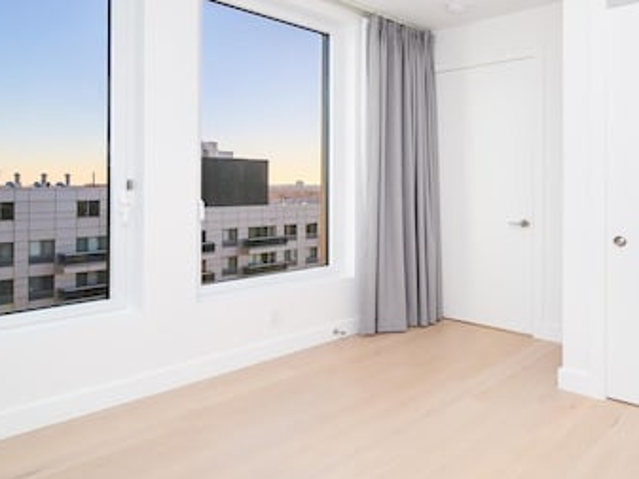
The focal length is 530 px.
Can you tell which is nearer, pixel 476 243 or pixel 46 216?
pixel 46 216

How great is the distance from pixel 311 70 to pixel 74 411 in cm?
264

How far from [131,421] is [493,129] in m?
3.08

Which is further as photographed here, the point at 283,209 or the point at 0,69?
the point at 283,209

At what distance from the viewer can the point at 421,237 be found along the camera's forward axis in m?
4.24

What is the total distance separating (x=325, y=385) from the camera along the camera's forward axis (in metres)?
3.17

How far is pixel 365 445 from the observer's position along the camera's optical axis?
2.42 meters

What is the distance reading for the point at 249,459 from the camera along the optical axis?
242 centimetres

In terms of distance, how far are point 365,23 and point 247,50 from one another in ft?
3.09

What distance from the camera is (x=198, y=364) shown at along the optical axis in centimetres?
336

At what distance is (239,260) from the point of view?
372cm

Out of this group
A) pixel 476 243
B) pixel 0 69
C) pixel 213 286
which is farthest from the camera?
pixel 476 243

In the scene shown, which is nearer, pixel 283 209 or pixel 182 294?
pixel 182 294

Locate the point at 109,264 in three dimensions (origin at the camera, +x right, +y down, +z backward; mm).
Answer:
(-1078, 114, -3162)

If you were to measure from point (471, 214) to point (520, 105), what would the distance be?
0.99m

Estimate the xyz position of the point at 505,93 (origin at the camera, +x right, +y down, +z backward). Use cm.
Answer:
(147, -116, -391)

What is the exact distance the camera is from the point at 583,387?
2743mm

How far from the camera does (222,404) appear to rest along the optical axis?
302 cm

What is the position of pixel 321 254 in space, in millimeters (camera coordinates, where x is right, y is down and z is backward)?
(50, 108, -4246)

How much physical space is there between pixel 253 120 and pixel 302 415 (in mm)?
1992

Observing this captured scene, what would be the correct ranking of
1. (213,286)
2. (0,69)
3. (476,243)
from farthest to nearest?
(476,243) > (213,286) > (0,69)

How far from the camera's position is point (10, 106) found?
2.88 metres

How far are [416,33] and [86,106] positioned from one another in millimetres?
2516
